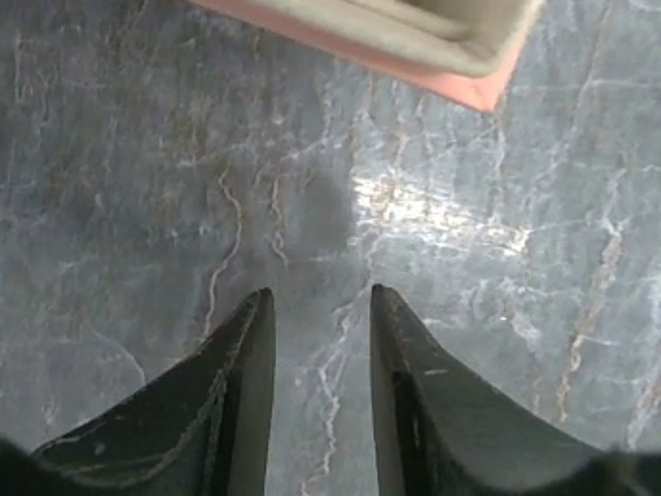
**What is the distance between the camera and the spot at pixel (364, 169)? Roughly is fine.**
Around 165 mm.

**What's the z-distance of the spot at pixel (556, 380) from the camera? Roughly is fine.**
Roughly 192 mm.

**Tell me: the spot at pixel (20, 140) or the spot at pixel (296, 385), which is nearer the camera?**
The spot at pixel (20, 140) is nearer.

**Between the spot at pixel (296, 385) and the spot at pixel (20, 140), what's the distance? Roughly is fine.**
Around 84 mm.

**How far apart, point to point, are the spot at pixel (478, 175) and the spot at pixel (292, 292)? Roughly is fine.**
They're about 50 mm apart.

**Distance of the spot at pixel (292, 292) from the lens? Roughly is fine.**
Roughly 174 mm.

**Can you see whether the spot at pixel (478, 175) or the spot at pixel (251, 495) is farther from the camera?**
The spot at pixel (478, 175) is further away.

